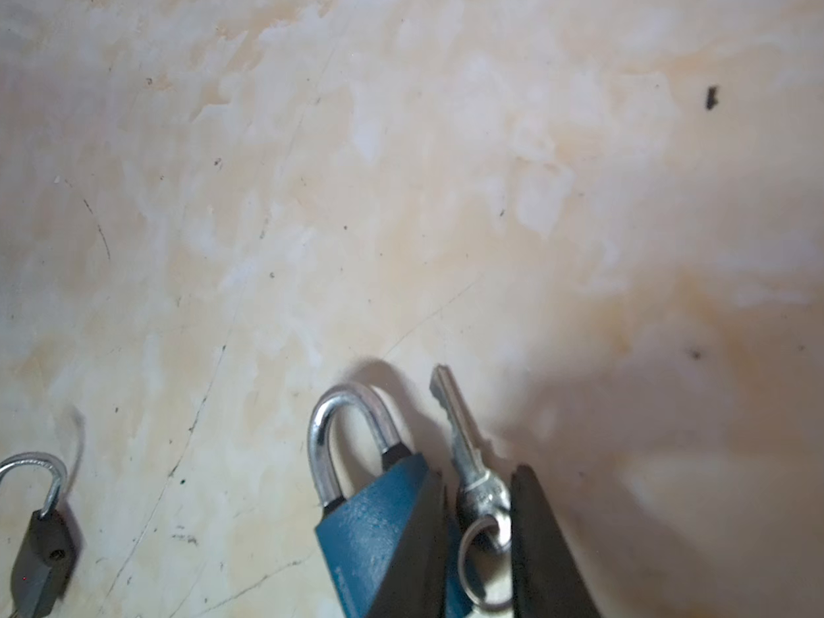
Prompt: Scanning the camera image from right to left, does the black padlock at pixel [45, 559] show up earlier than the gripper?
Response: no

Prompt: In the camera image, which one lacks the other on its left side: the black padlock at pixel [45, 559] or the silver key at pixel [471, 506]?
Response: the black padlock

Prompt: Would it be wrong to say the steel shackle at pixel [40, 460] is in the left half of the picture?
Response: no

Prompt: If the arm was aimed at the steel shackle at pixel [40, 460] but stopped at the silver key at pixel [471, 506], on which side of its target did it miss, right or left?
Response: right

